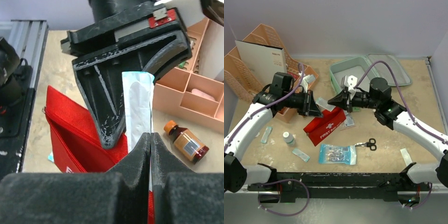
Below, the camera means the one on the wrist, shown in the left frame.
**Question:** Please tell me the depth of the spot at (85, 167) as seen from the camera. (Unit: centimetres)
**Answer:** 21.9 cm

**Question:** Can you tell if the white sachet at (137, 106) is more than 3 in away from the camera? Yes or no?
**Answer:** yes

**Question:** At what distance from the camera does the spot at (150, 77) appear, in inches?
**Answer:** 5.3 in

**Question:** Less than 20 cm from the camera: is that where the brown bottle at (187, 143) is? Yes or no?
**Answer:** no

